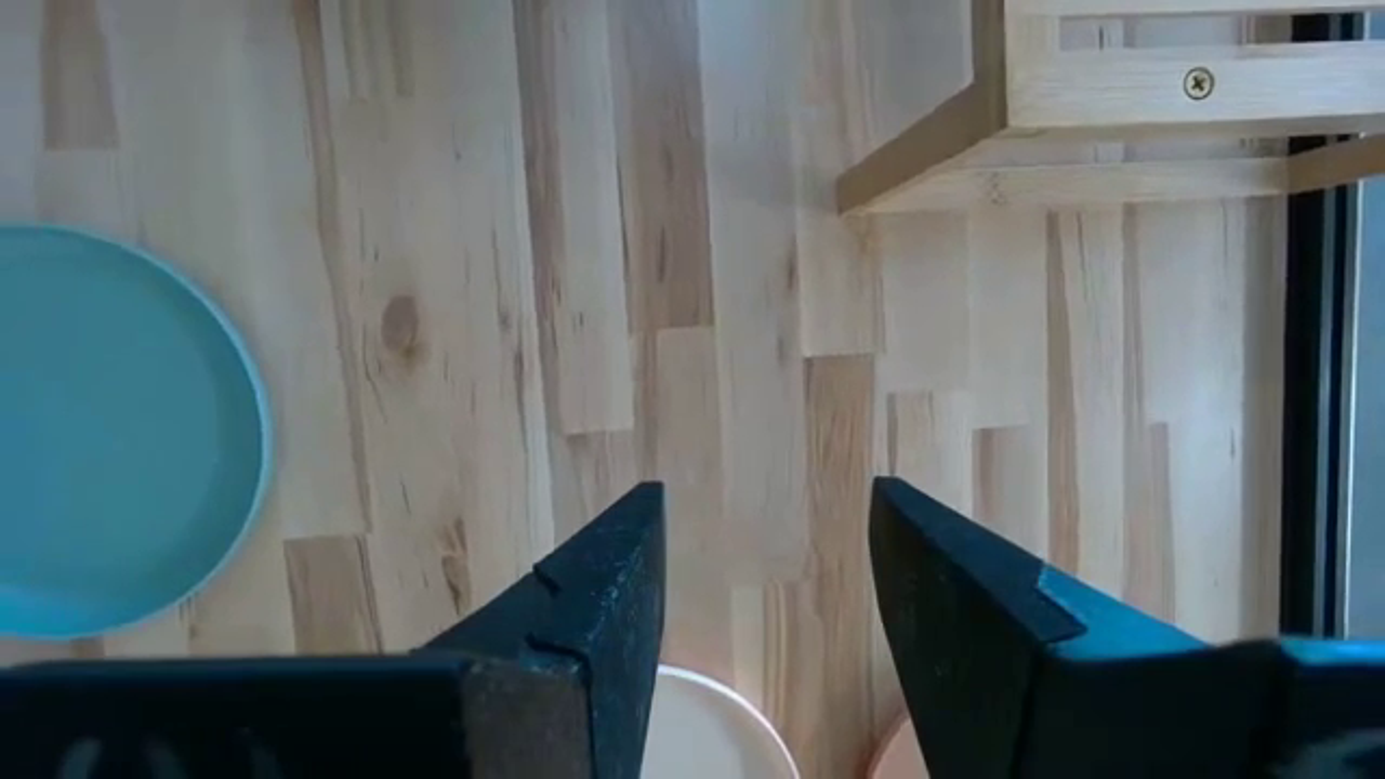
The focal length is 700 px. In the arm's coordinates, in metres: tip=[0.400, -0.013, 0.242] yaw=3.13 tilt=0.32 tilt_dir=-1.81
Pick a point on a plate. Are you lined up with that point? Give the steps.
Plate: at (137, 436)
Spot straight below the gripper: (689, 401)
Error right in the image ~ -0.264 m
Error up in the image ~ -0.016 m
Image right, in the arm's axes = (cos(yaw), sin(yaw)) = (cos(3.13), sin(3.13)) = (-1.000, 0.012)
Image up, in the arm's axes = (-sin(yaw), cos(yaw)) = (-0.012, -1.000)
Move = error right * image right + error up * image up = -0.264 * (-1.000, 0.012) + (-0.016) * (-0.012, -1.000) = (0.264, 0.013) m
Target = tip + move = (0.400, -0.013) + (0.264, 0.013) = (0.664, 0.000) m
Distance to move = sqrt(0.264**2 + 0.013**2) = 0.264 m
Lined up (within 0.02 m)? 0.264 >= 0.02, so no
